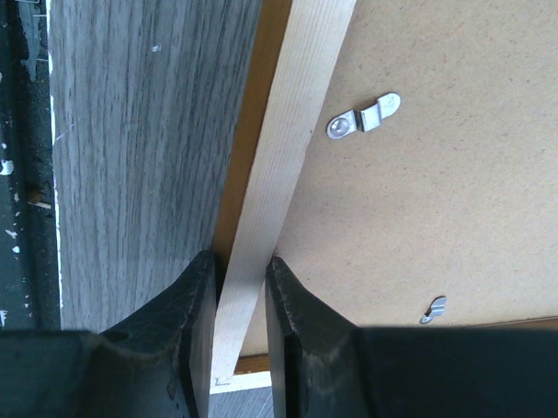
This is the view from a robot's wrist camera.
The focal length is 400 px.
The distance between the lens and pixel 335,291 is 0.178 metres.
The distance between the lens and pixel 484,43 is 0.120 metres.
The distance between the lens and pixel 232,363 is 0.175 metres.
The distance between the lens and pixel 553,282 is 0.232 metres.
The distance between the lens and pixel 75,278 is 0.137 metres.
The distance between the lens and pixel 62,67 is 0.094 metres.
